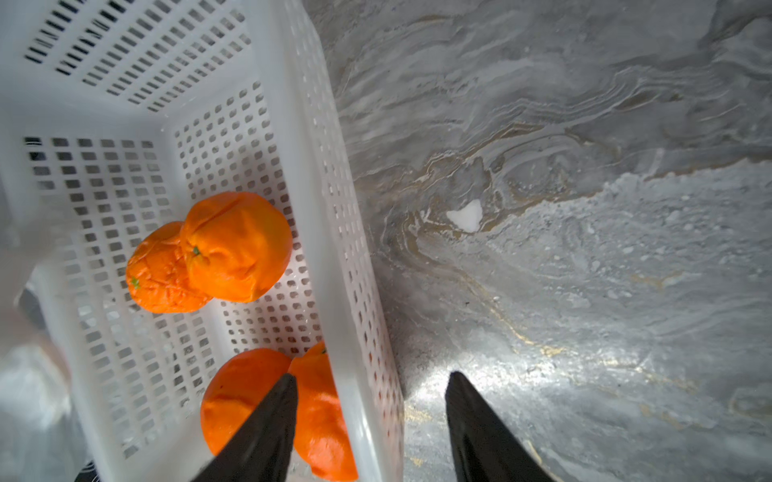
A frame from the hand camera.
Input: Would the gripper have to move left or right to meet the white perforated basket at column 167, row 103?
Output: From what I can see, left.
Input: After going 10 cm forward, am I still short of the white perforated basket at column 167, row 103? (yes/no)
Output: yes
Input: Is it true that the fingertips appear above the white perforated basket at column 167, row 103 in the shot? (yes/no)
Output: No.
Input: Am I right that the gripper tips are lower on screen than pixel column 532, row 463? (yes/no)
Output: No.
